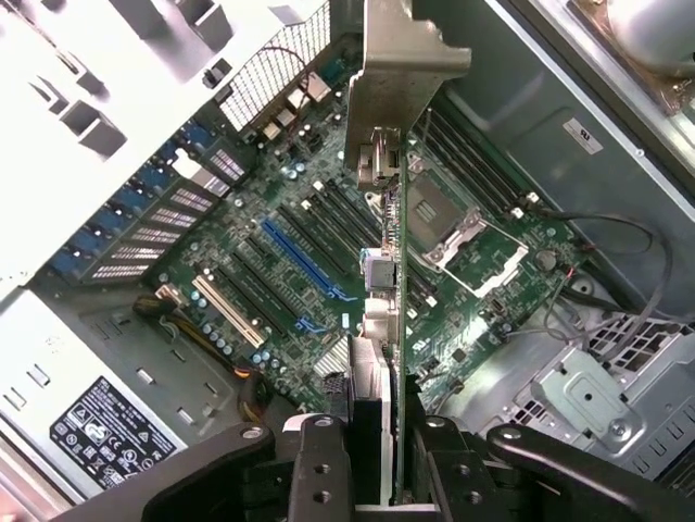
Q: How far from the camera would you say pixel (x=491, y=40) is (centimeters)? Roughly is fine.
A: I'd estimate 29 centimeters.
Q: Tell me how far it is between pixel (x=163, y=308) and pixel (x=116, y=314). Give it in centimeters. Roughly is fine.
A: They're about 3 centimeters apart.
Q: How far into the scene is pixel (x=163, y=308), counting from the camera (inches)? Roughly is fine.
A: Looks like 14 inches.
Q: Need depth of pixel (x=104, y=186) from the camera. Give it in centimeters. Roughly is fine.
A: Roughly 26 centimeters.
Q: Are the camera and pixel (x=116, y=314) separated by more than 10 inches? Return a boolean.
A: True
